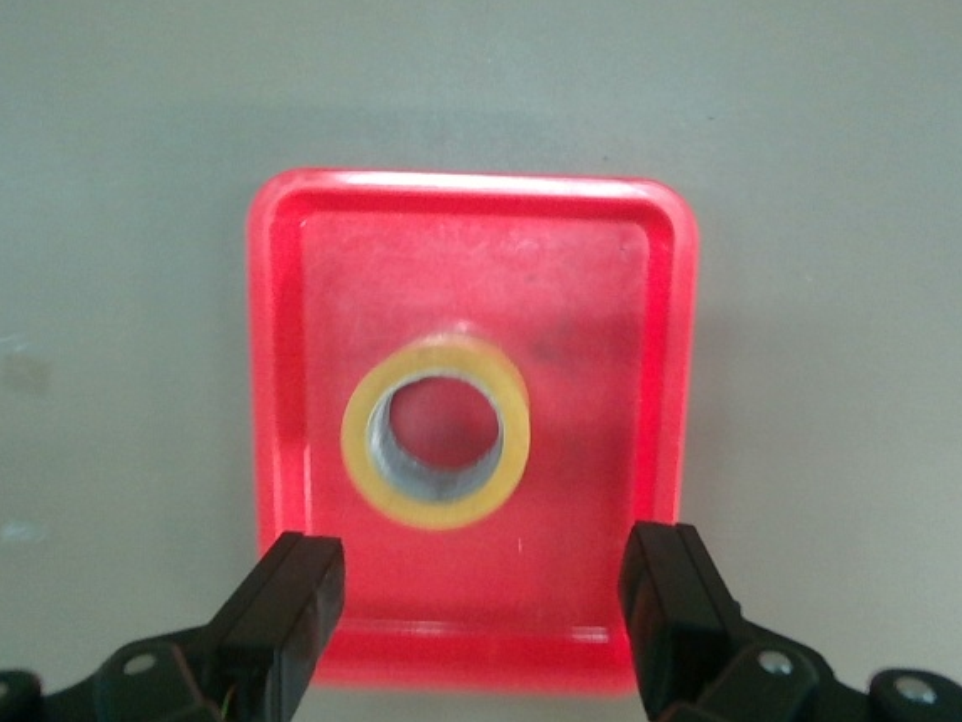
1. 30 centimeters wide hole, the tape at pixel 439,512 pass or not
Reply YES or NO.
YES
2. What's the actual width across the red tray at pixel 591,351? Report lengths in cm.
26.7 centimeters
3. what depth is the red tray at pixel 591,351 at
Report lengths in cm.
42.0 centimeters
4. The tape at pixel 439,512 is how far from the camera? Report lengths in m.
0.390 meters
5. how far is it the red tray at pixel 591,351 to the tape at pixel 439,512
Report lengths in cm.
13.8 centimeters
